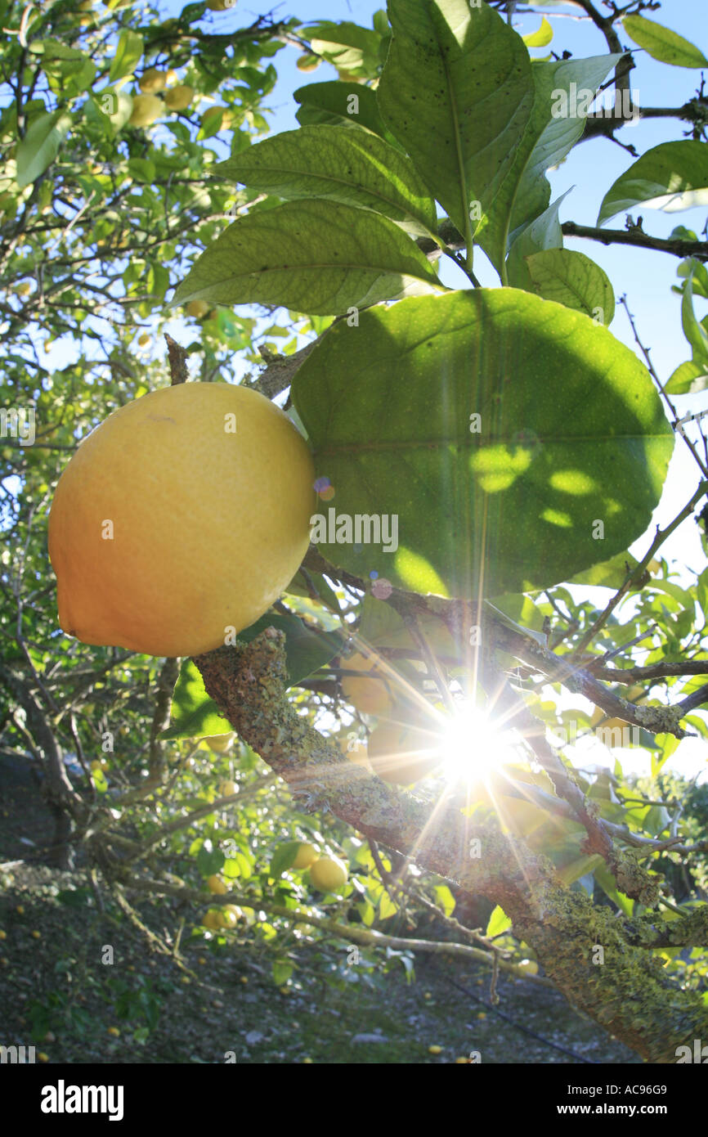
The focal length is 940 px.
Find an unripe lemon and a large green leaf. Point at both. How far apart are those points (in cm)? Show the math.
Unripe lemon: at (181, 519), depth ≈ 25.5 cm
Large green leaf: at (493, 463), depth ≈ 23.9 cm
Offset in the image plane ≈ 8.3 cm
Depth offset = 25.5 - 23.9 = 1.6 cm
Straight-line distance = √(offset in the image plane² + depth offset²) = √(8.3² + 1.6²) = 8.5 cm
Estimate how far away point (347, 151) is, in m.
0.269
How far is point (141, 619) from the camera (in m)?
0.261
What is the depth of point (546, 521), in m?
0.239
